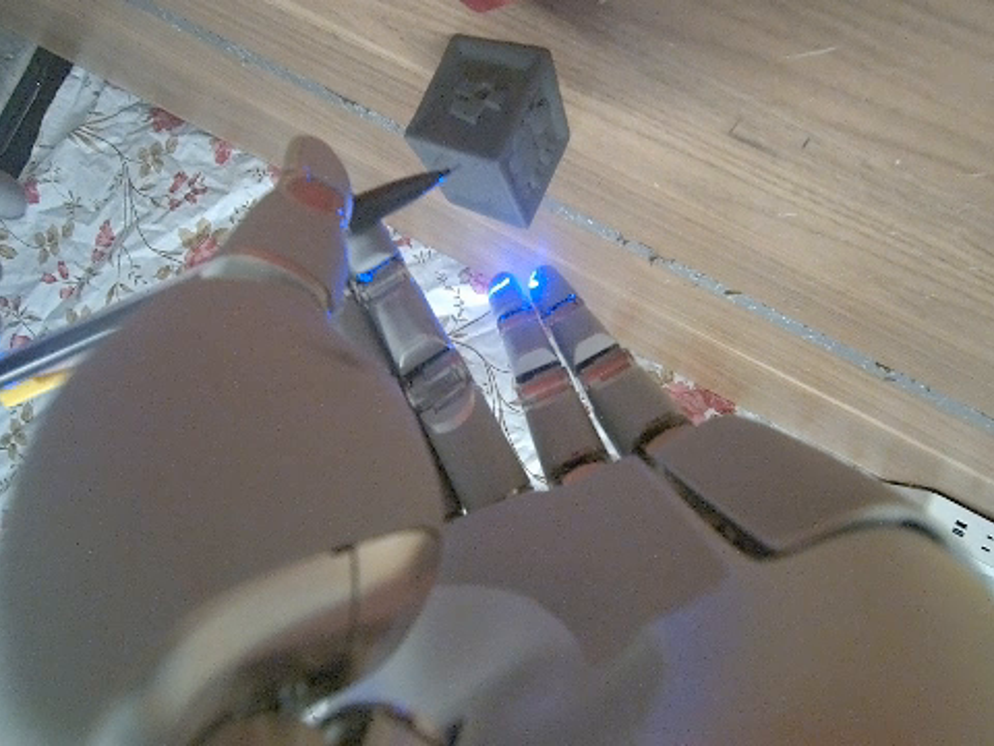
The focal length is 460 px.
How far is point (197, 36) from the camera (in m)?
0.364
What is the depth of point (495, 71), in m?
0.212
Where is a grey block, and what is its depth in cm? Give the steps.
Location: (489, 129)
Edge pixels: (425, 92), (561, 154)
Size in pixels = sqrt((561 - 425)**2 + (154 - 92)**2) = 149 px
Real size ~ 7.2 cm
Distance from the camera = focal length * real size / size in pixels = 460 * 7.2 / 149 = 22.2 cm
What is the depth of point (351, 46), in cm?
27.6
